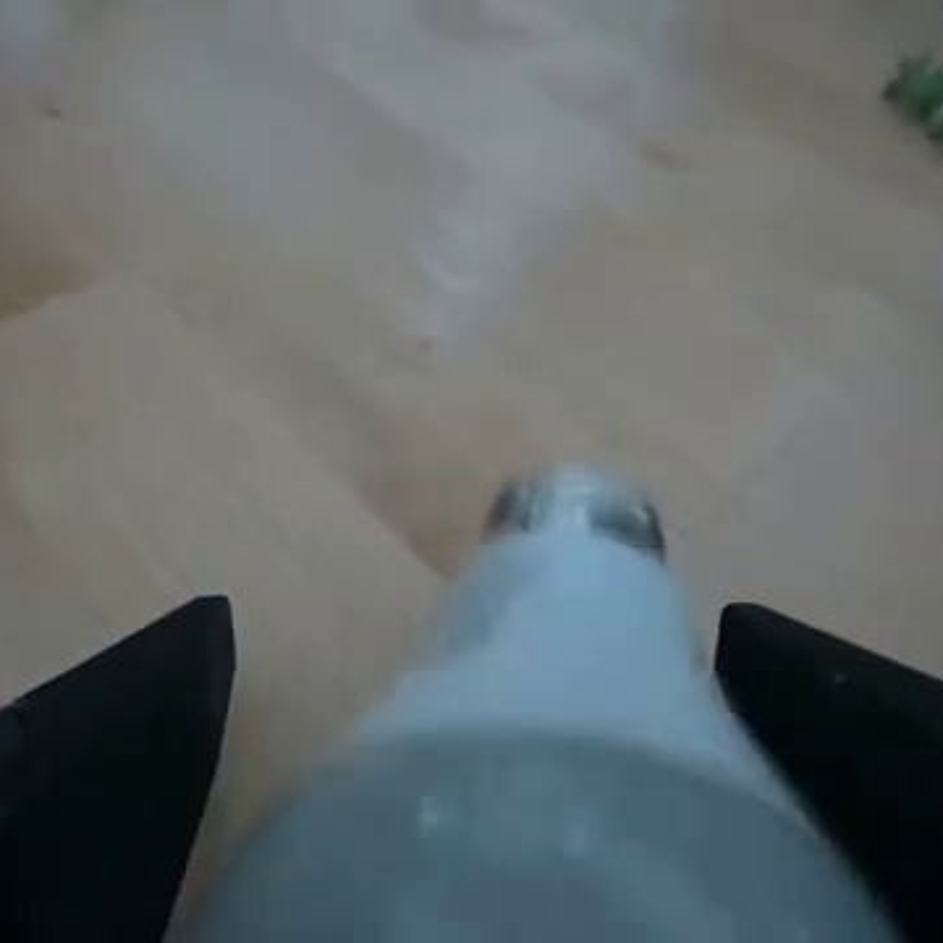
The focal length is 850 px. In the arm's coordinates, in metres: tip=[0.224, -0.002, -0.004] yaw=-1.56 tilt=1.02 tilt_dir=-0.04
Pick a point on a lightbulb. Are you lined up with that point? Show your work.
Lightbulb: at (567, 708)
Going straight down, the gripper lands at: (466, 664)
Error right in the picture ≈ 0.002 m
Error up in the picture ≈ -0.023 m
Picture right, in the arm's axes = (cos(yaw), sin(yaw)) = (cos(-1.56), sin(-1.56)) = (0.011, -1.000)
Picture up, in the arm's axes = (-sin(yaw), cos(yaw)) = (1.000, 0.011)
Move = error right × picture right + error up × picture up = 0.002 × (0.011, -1.000) + (-0.023) × (1.000, 0.011) = (-0.023, -0.002) m
Goal = tip + move = (0.224, -0.002) + (-0.023, -0.002) = (0.201, -0.004) m
Length of the move = √((-0.023)² + (-0.002)²) = 0.023 m
Lined up (within 0.02 m)? 0.023 ≥ 0.02, so no
